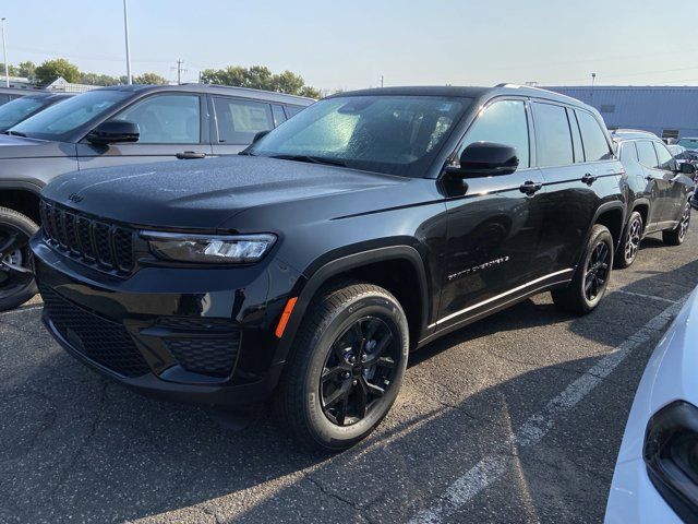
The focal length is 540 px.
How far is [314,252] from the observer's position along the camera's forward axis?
2.32m

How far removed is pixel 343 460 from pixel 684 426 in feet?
5.46

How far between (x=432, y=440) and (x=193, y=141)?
12.4 ft

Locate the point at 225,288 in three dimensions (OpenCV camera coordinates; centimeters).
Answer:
(-48, 10, 213)

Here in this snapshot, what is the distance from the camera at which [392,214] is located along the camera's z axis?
2695 millimetres

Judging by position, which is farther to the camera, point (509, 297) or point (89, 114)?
point (89, 114)

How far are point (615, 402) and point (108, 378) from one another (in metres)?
2.90

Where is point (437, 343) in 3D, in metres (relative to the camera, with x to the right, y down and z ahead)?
(0.68, 0.62, 4.13)

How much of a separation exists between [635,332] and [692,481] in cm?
369

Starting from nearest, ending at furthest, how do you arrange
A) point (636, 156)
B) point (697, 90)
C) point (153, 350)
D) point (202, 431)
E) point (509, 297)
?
point (153, 350), point (202, 431), point (509, 297), point (636, 156), point (697, 90)

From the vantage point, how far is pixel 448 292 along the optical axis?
311cm

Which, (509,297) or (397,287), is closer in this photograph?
(397,287)

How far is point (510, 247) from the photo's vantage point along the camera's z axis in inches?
140

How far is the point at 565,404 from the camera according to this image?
3.33 meters

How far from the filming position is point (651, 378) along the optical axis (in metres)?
1.70

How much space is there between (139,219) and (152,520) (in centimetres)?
122

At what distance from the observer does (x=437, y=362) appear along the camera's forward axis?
12.5ft

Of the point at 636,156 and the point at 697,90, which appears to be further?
the point at 697,90

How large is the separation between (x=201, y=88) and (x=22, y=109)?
248cm

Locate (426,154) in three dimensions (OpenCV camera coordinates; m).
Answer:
(0.45, -0.61, 3.11)

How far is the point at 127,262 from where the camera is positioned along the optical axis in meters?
2.31

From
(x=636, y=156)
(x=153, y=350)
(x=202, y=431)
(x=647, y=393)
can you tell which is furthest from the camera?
(x=636, y=156)

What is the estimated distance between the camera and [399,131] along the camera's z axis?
11.0ft
